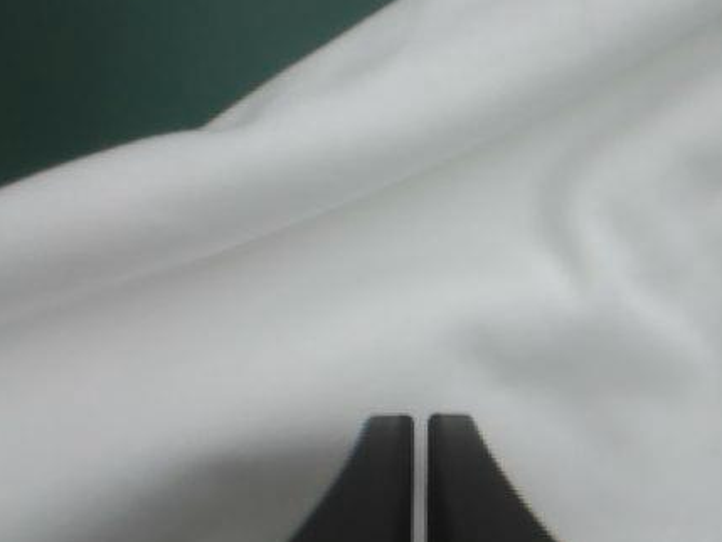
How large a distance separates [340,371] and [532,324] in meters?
0.04

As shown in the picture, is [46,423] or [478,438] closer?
[478,438]

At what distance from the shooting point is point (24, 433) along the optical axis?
6.73 inches

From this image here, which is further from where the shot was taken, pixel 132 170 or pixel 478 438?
pixel 132 170

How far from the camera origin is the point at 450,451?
0.10 m

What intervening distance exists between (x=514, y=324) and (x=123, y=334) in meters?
0.08

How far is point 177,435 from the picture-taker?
0.557ft

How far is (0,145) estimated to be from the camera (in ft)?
0.61

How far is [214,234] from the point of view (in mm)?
180

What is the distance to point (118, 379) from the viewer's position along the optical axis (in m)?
0.17

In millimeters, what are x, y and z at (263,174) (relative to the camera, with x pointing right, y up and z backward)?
(-21, 21, -178)

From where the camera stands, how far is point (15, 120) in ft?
0.61

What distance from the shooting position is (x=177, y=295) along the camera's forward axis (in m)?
0.18

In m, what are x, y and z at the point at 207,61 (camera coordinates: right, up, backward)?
(-0.034, 0.047, -0.188)

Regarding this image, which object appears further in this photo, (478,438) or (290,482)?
(290,482)

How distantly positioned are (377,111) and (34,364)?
88 mm

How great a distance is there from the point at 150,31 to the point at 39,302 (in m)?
0.06

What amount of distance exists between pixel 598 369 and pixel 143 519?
0.10m

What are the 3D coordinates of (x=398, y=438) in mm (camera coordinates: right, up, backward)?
(5, -21, -107)

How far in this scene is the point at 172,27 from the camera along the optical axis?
0.621ft
